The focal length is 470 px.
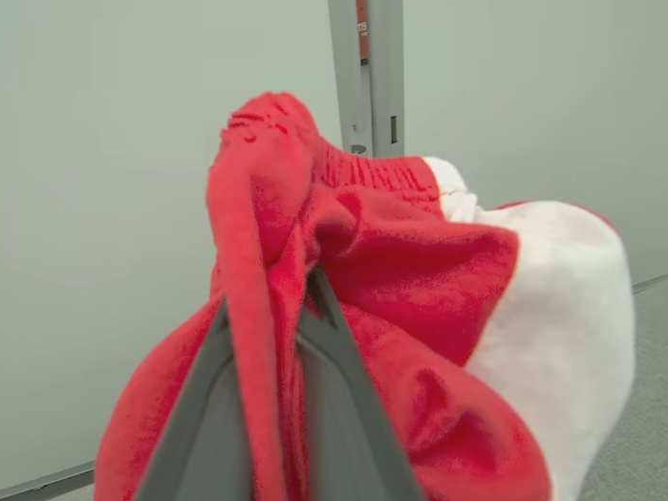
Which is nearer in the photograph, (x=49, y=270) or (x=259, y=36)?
(x=259, y=36)

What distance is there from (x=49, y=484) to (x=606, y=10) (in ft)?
3.253

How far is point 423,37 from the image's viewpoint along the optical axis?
518 millimetres

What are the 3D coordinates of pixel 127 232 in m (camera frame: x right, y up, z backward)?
(-0.239, 0.021, -0.515)

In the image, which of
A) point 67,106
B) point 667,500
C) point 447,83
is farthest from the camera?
point 447,83

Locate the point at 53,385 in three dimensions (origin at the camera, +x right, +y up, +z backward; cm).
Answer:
(-37.6, -18.4, -58.5)

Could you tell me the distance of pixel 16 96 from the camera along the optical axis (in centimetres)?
40.6

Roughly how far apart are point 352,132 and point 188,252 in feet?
0.797

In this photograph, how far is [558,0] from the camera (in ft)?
1.797

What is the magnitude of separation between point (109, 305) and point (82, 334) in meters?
0.057

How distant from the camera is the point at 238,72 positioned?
1.540ft

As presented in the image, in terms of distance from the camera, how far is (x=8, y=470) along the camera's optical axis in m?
0.635

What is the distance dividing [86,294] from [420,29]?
1.615ft

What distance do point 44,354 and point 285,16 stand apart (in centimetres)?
50.2

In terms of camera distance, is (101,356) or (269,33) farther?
(101,356)

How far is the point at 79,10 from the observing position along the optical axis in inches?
15.39

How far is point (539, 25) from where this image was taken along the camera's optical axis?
556 millimetres

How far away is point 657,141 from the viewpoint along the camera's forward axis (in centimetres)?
70.6

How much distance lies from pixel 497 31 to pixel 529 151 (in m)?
0.170

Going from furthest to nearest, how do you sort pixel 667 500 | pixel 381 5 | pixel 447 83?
pixel 447 83, pixel 381 5, pixel 667 500

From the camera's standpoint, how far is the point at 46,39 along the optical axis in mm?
393

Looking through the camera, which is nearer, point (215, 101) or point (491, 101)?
point (215, 101)

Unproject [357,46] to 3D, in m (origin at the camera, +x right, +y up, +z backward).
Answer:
(0.026, 0.219, -0.501)
